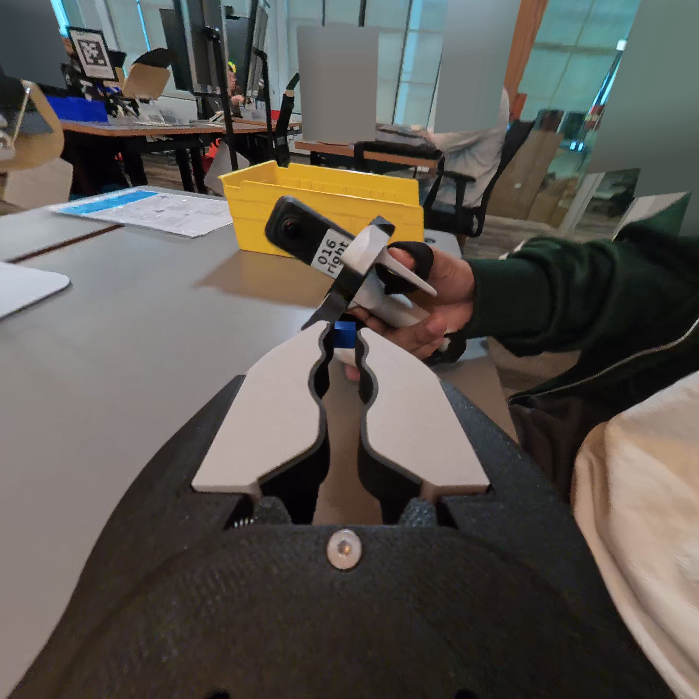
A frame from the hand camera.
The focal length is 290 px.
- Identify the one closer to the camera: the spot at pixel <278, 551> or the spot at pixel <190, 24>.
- The spot at pixel <278, 551>
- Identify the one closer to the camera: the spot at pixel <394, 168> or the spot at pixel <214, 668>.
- The spot at pixel <214, 668>
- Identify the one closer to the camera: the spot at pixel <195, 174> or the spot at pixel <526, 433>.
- The spot at pixel <526, 433>
